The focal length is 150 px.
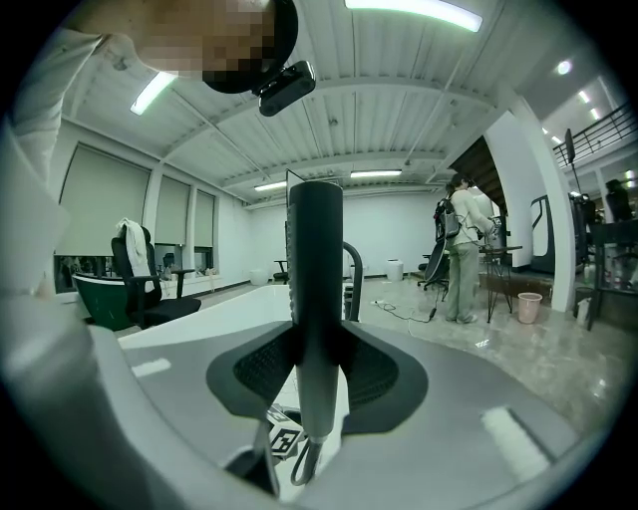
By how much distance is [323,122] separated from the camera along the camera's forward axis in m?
1.973

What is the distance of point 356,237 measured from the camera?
4237 mm

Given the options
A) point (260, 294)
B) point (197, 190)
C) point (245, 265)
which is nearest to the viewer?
point (260, 294)

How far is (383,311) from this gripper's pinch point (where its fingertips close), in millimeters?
2036

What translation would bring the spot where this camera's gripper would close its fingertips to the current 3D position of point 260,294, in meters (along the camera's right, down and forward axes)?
(-0.453, 0.279, 0.987)

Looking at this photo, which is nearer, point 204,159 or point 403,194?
point 204,159

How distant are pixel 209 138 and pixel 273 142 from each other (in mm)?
1136

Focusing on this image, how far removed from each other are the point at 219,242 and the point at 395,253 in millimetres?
4761

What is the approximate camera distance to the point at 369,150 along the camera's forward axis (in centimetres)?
269.9

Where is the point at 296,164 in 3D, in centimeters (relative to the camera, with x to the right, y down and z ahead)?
(-52.5, -188.1, 302.1)

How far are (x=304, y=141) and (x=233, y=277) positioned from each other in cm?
380.4

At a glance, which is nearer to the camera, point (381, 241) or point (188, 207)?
point (188, 207)

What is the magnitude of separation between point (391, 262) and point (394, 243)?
708 mm

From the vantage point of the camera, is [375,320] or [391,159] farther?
[391,159]

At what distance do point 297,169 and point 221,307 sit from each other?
3112mm

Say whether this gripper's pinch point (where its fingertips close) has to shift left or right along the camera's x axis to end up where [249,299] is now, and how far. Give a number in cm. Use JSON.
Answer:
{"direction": "left", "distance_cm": 48.0}

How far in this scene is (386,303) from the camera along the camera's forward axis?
6.865 feet

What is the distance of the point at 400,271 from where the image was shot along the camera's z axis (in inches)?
135.13

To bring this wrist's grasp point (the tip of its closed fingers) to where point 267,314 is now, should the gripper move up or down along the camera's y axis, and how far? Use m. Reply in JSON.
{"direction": "down", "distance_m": 0.441}

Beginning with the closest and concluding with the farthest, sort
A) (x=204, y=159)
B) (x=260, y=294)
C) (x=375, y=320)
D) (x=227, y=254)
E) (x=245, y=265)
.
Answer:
(x=260, y=294)
(x=375, y=320)
(x=204, y=159)
(x=227, y=254)
(x=245, y=265)

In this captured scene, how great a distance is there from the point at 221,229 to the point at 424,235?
5.625 meters

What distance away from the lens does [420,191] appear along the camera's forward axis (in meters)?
3.918

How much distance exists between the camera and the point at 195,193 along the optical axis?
2802 millimetres

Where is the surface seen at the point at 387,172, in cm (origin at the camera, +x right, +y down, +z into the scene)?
(145.0, -170.7, 293.3)

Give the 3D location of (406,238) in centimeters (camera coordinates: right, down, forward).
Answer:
(243.4, -35.6, 397.5)

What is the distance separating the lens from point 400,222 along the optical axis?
13.186ft

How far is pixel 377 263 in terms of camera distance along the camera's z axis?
409.7cm
